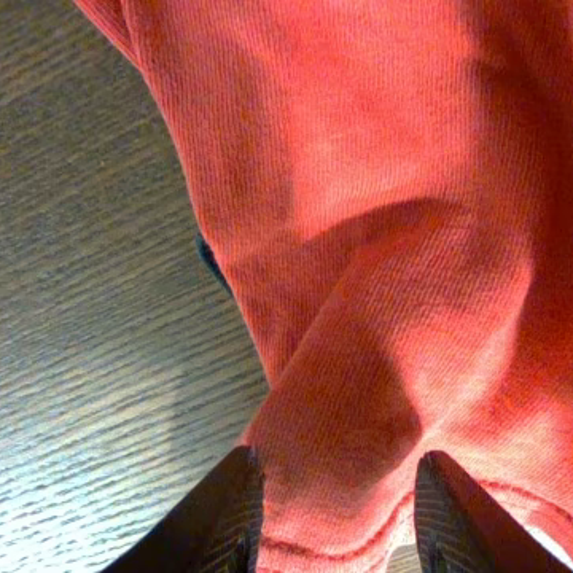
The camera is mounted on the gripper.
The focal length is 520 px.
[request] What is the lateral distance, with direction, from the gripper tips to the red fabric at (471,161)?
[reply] right: 22 millimetres
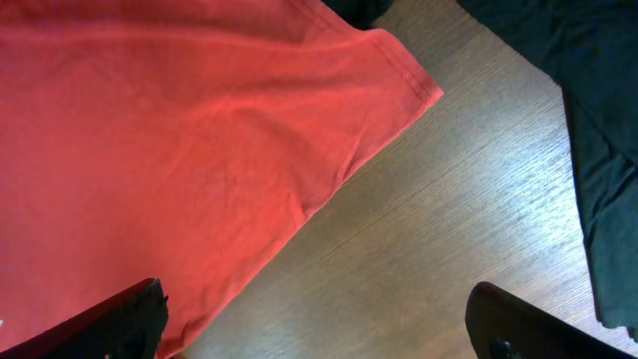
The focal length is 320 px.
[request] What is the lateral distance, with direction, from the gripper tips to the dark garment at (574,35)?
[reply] right: 186 millimetres
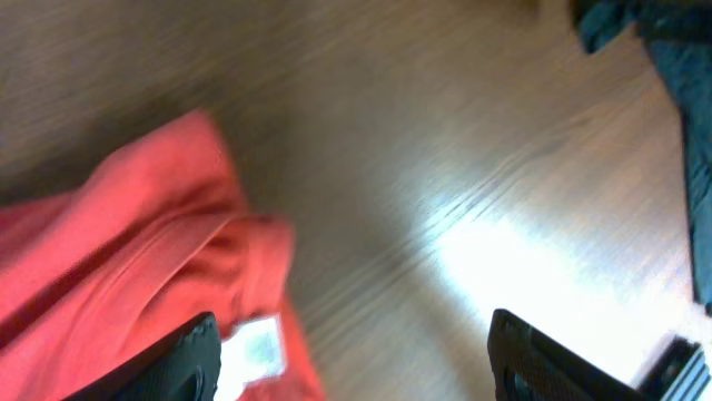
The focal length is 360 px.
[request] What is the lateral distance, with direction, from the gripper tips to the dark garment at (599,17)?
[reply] right: 237 millimetres
